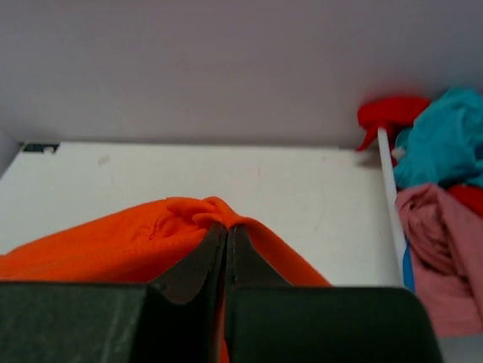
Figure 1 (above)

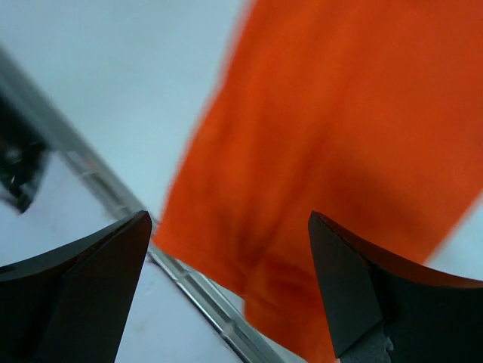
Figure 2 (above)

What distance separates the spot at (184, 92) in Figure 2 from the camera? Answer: 0.239 metres
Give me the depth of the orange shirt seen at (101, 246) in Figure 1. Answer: 0.177 metres
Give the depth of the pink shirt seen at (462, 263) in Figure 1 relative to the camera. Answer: 0.368 metres
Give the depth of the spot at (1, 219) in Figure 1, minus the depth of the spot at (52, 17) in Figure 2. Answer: 0.451 metres
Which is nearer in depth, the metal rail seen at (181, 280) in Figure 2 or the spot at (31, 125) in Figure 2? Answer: the metal rail seen at (181, 280) in Figure 2
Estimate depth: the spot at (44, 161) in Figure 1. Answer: 0.823 metres
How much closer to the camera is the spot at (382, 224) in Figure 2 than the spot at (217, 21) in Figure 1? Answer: 0.335 metres
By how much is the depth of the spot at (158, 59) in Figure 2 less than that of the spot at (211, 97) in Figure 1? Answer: 0.402 metres
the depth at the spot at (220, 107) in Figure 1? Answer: 0.662 metres
